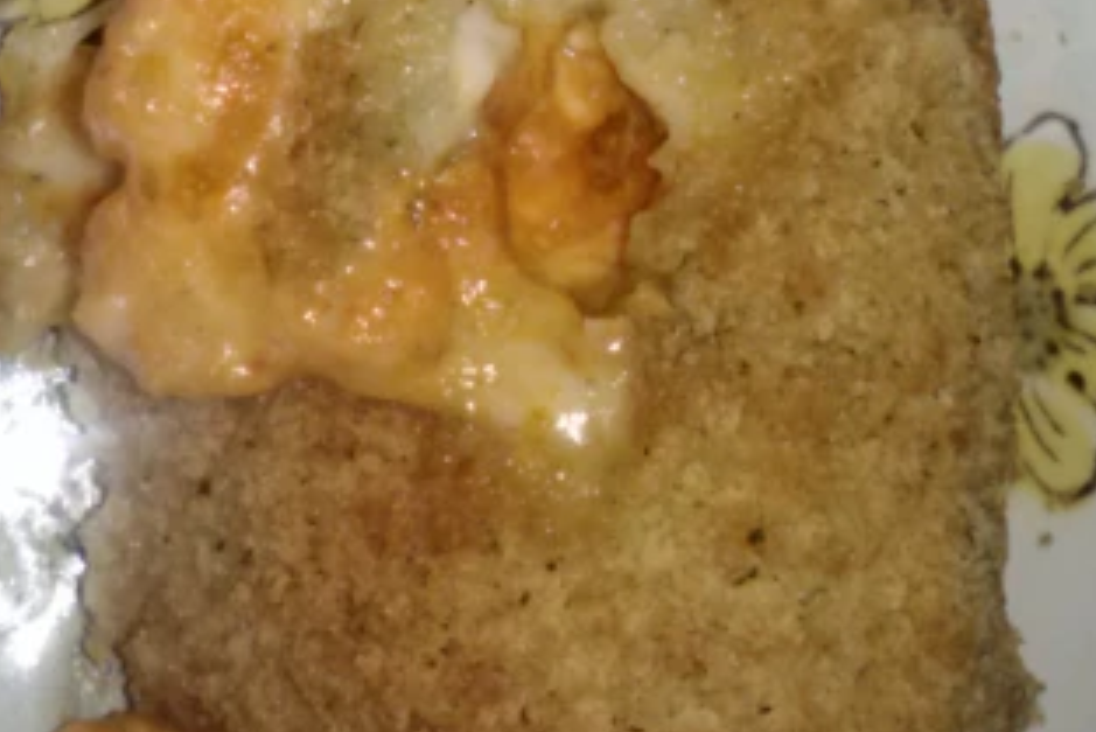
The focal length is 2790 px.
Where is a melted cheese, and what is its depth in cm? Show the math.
Pixel: (390, 138)
Opposite edges: (82, 264), (705, 12)
Span in pixels = √((705 - 82)² + (264 - 12)²) = 672 px
True span ≈ 5.7 cm
Distance = focal length · true span / span in pixels = 2790 · 5.7 / 672 = 23.7 cm
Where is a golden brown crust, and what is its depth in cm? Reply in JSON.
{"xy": [765, 495], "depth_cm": 24.0}
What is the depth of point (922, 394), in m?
0.246
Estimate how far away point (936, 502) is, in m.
0.244
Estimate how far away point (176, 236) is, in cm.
23.6
